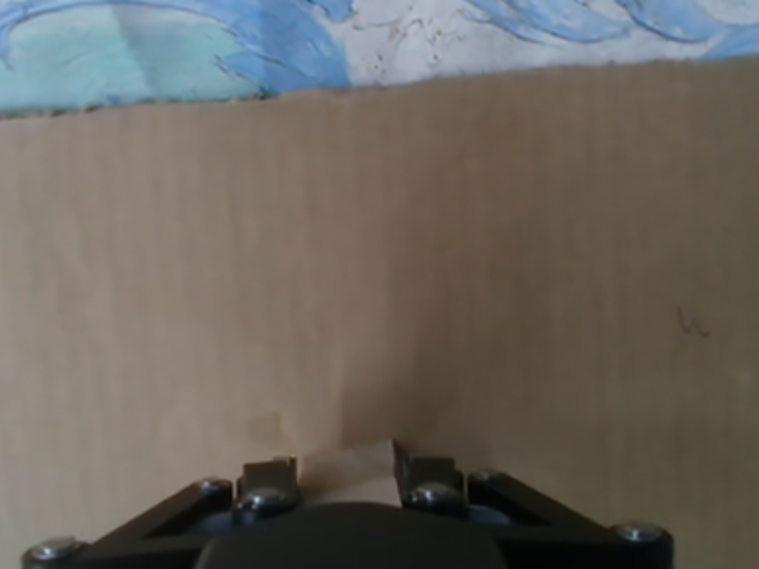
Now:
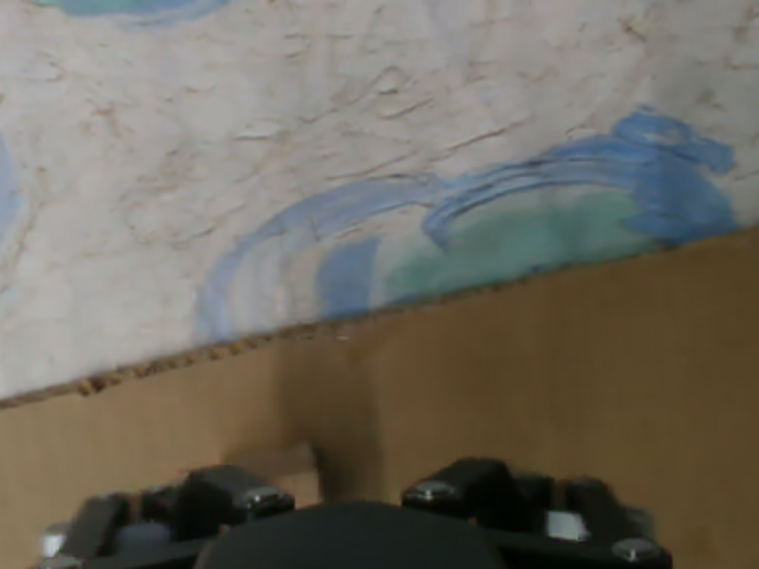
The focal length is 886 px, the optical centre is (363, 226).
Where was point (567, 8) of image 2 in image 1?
out of view
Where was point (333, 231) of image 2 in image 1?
out of view
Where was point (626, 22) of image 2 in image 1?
out of view
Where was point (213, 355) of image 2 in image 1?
out of view
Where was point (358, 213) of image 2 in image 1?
out of view
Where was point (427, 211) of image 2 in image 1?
out of view
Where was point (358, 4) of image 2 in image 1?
out of view
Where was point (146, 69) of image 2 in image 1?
out of view
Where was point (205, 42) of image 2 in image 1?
out of view
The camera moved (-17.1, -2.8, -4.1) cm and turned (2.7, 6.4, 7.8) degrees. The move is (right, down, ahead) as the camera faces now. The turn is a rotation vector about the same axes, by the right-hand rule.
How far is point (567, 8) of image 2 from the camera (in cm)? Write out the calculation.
Match in image 1: out of view, so can't triangulate
Estimated depth ≈ 29.9 cm
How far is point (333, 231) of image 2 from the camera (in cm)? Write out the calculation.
Match in image 1: out of view, so can't triangulate
Estimated depth ≈ 29.5 cm
